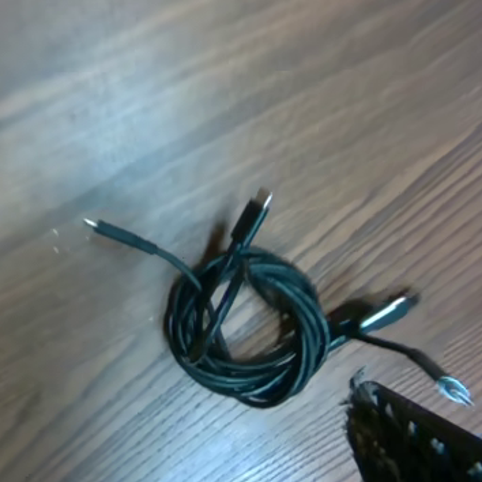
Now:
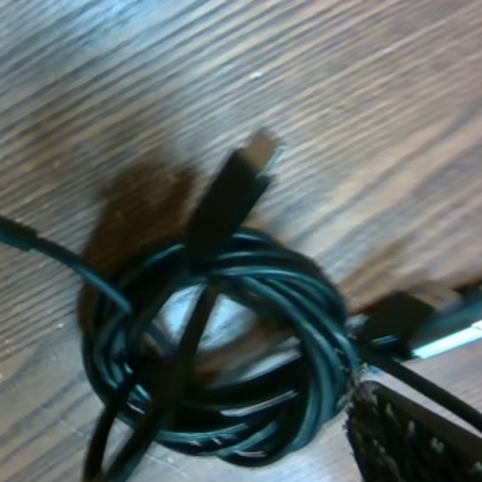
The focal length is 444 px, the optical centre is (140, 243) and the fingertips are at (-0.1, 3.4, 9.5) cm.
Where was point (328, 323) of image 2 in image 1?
[310, 302]
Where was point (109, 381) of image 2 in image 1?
[183, 346]
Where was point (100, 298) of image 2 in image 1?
[182, 287]
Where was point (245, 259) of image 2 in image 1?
[260, 261]
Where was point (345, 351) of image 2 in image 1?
[320, 319]
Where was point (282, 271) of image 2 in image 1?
[281, 267]
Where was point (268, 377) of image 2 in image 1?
[277, 351]
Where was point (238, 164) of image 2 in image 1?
[252, 204]
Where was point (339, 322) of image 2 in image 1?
[314, 301]
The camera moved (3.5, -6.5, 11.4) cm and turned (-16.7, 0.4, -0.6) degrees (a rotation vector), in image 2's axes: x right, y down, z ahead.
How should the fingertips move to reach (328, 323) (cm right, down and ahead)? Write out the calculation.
Match in image 1: (310, 302)
Lens distortion: small
Without the rotation = (310, 302) rotated by (16.7, -0.4, 0.6) degrees = (307, 173)
Shift in y = 173 - 323 = -150 px
Pixels from centre = 173 - 243 = -70 px
Depth = (focal length * move down - pixels from centre * move ahead) / shift = (444 * (-6.5) - (-70) * 11.4) / (-150) = (-2886 - (-798)) / (-150) = -2088 / (-150) = 13.9 cm
Right of the camera = (x - centre x) * depth / focal length = (328 - 140) * 13.9 / 444 = 5.9 cm
Down from the camera = (y - centre y) * depth / focal length = (323 - 243) * 13.9 / 444 = 2.5 cm
From the fingertips = (right, down, depth) - fingertips = (5.9, 2.5, 13.9) - (-0.1, 3.4, 9.5) = (6.0, -0.9, 4.4) cm
Would the fingertips close on that exact spot? no
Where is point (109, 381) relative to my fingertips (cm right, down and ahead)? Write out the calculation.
Match in image 1: (183, 346)
Lens distortion: small
Without the rotation = (183, 346) rotated by (16.7, -0.4, 0.6) degrees = (178, 215)
Shift in y = 215 - 381 = -166 px
Pixels from centre = 215 - 243 = -28 px
Depth = (focal length * move down - pixels from centre * move ahead) / shift = (444 * (-6.5) - (-28) * 11.4) / (-166) = (-2886 - (-319.2)) / (-166) = -2566.8 / (-166) = 15.5 cm
Right of the camera = (x - centre x) * depth / focal length = (109 - 140) * 15.5 / 444 = -1.1 cm
Down from the camera = (y - centre y) * depth / focal length = (381 - 243) * 15.5 / 444 = 4.8 cm
From the fingertips = (right, down, depth) - fingertips = (-1.1, 4.8, 15.5) - (-0.1, 3.4, 9.5) = (-1.0, 1.4, 6.0) cm
Would the fingertips close on that exact spot? no
